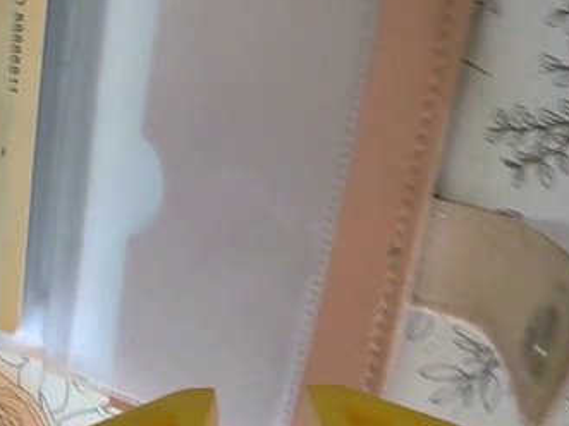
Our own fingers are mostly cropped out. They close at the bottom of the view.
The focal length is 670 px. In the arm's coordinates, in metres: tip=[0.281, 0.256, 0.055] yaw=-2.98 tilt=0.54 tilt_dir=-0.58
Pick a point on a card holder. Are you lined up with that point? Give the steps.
Card holder: pixel (167, 198)
Going straight down, the gripper lands at: (339, 335)
Offset right in the image ≈ -0.037 m
Offset up in the image ≈ 0.024 m
Image right, in the arm's axes = (cos(yaw), sin(yaw)) = (cos(-2.98), sin(-2.98)) = (-0.987, -0.161)
Image up, in the arm's axes = (-sin(yaw), cos(yaw)) = (0.161, -0.987)
Move = offset right × image right + offset up × image up = -0.037 × (-0.987, -0.161) + 0.024 × (0.161, -0.987) = (0.040, -0.018) m
Goal = tip + move = (0.281, 0.256) + (0.040, -0.018) = (0.321, 0.238) m
Length of the move = √(0.040² + (-0.018)²) = 0.044 m
Lined up (within 0.02 m)? 0.044 ≥ 0.02, so no
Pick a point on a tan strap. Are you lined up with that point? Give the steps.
Tan strap: pixel (492, 272)
Going straight down, the gripper lands at: (339, 335)
Offset right in the image ≈ 0.026 m
Offset up in the image ≈ 0.013 m
Image right, in the arm's axes = (cos(yaw), sin(yaw)) = (cos(-2.98), sin(-2.98)) = (-0.987, -0.161)
Image up, in the arm's axes = (-sin(yaw), cos(yaw)) = (0.161, -0.987)
Move = offset right × image right + offset up × image up = 0.026 × (-0.987, -0.161) + 0.013 × (0.161, -0.987) = (-0.024, -0.017) m
Goal = tip + move = (0.281, 0.256) + (-0.024, -0.017) = (0.257, 0.239) m
Length of the move = √((-0.024)² + (-0.017)²) = 0.029 m
Lined up (within 0.02 m)? 0.029 ≥ 0.02, so no
